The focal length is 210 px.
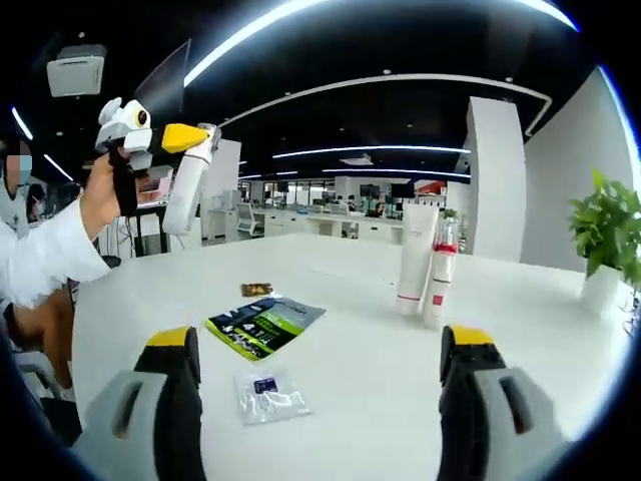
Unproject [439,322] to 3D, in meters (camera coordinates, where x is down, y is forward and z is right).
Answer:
(0.127, 0.268, 0.184)

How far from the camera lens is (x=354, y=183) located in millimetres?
4889

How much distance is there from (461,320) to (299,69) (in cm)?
301.6

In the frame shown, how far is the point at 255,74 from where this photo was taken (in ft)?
7.123

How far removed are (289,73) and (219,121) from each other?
2182 mm

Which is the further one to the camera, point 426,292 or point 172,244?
point 172,244

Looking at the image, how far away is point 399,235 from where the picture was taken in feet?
8.247

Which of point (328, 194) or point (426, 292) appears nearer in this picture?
point (426, 292)

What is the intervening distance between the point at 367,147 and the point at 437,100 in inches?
88.71

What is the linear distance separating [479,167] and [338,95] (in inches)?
89.98

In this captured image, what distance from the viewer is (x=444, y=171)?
14.091 ft

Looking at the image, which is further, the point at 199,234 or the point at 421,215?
the point at 199,234

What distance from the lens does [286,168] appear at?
201.39 inches

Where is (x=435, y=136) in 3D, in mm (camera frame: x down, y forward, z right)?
(-2038, 3368, 2303)

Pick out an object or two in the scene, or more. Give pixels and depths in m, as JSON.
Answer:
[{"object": "white tube", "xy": [414, 259], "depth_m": 0.309}, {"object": "red-capped bottle", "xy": [438, 274], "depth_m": 0.266}, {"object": "table", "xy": [361, 372], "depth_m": 0.198}]

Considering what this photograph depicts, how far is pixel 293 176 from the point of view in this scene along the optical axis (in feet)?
16.687

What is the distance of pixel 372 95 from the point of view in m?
2.572

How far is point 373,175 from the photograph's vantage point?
4.843 m
